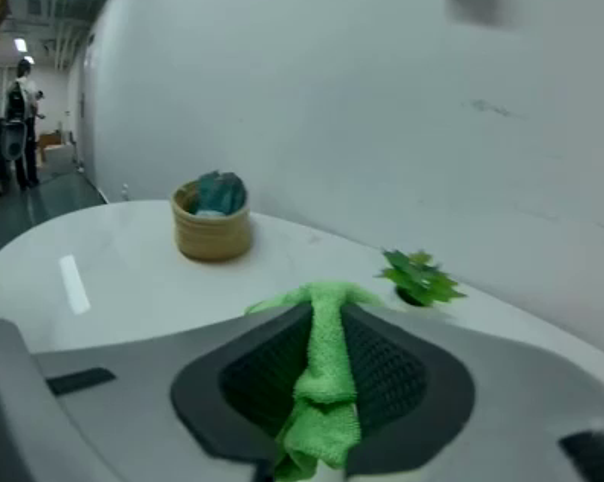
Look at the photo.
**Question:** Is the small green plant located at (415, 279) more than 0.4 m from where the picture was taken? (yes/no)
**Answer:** no

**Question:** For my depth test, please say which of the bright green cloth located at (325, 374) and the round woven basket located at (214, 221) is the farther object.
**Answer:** the round woven basket

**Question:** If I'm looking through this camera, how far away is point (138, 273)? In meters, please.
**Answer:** 0.318 m

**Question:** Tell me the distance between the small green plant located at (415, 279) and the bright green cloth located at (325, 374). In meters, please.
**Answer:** 0.209 m

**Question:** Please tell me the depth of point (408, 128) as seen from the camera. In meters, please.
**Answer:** 0.350 m

